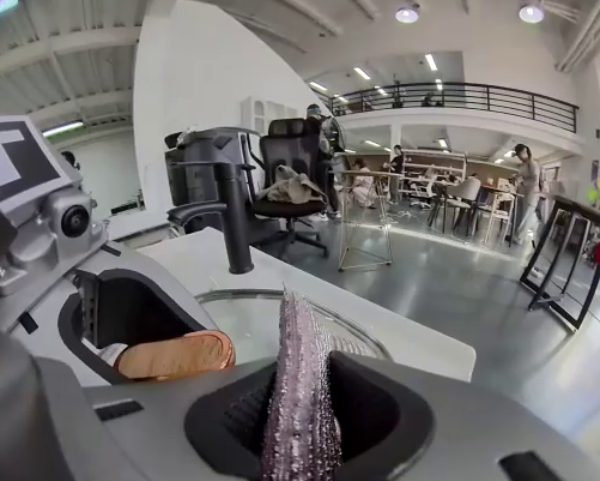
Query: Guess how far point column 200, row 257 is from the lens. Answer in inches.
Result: approximately 14.8 in
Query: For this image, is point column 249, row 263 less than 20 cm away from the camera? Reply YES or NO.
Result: NO
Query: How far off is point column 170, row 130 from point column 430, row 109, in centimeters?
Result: approximately 537.2 cm
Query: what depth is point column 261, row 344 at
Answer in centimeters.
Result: approximately 16.3 cm
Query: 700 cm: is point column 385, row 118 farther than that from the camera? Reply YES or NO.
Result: NO
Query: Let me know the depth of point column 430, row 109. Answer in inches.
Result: approximately 133.9 in
